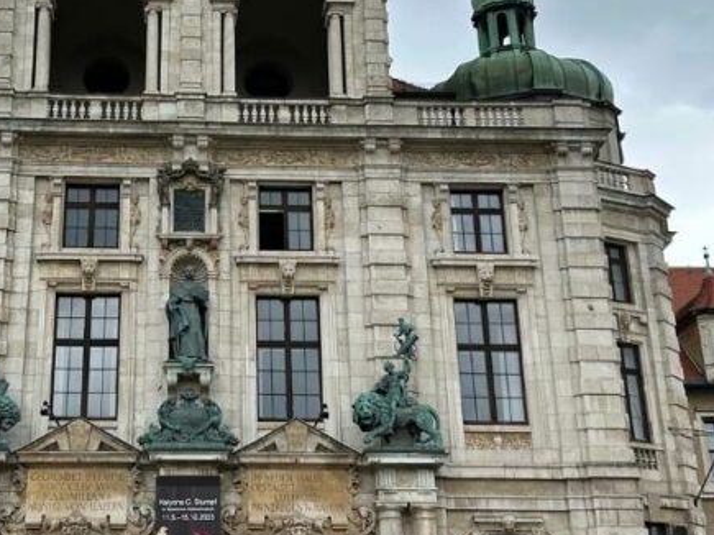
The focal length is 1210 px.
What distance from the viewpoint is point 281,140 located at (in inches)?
1089

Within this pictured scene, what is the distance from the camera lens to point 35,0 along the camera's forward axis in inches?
1114

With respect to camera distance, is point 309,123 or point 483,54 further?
point 483,54

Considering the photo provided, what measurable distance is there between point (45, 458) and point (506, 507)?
9.60 metres

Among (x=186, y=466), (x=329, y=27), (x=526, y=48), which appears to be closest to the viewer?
(x=186, y=466)

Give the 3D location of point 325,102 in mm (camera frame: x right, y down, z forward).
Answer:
(-741, -3867, 28315)

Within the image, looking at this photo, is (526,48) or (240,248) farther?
(526,48)

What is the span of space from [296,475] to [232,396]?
215 centimetres

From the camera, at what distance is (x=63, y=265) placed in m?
26.0

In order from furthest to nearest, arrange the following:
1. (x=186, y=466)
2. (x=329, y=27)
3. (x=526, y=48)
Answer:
(x=526, y=48) > (x=329, y=27) > (x=186, y=466)

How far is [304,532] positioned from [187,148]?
8.82m

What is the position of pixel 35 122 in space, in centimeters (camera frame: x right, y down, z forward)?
(-724, -327, 2661)

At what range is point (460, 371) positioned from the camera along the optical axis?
1066 inches

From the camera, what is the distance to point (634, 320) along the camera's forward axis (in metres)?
30.5

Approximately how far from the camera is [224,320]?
85.9 feet

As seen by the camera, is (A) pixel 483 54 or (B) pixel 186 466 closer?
(B) pixel 186 466

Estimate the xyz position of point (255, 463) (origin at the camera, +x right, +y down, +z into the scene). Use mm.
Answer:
(-2088, 3970, 24763)

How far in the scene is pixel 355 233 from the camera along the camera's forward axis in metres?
27.4

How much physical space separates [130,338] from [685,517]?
1358cm

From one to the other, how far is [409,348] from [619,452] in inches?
193

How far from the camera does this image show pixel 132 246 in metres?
26.5

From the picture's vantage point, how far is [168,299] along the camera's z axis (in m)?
25.9

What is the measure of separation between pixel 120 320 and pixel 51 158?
4.12 m
